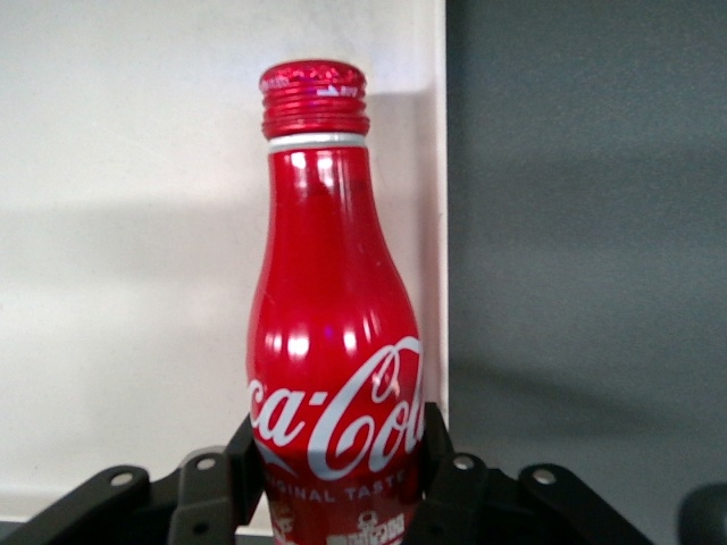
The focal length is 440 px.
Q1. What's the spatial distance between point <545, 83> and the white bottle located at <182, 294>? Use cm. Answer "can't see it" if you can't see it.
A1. can't see it

Q2. Find a bottle and give the pixel. Answer "can't see it" if you can't see it.
A2. <328, 341>

